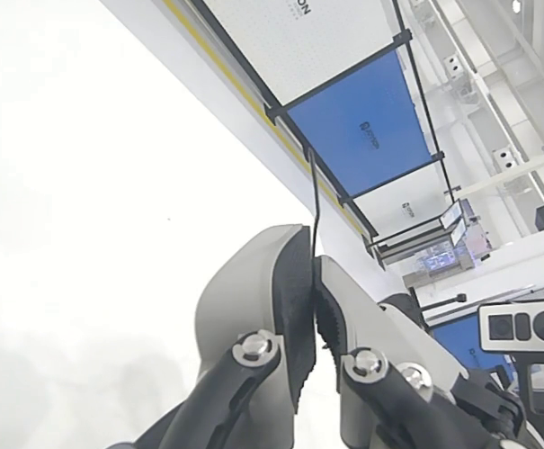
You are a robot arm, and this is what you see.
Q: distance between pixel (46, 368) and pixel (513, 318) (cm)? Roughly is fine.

Around 27 centimeters, point to point.

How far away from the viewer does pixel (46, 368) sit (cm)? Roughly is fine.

Depth: 23 centimeters.

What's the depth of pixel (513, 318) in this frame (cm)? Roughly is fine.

About 23 centimeters.

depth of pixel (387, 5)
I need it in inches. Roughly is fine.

That's 96 inches.

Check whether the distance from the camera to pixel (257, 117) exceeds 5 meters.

Nope.

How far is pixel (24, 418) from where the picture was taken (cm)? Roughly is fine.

Depth: 20 centimeters.

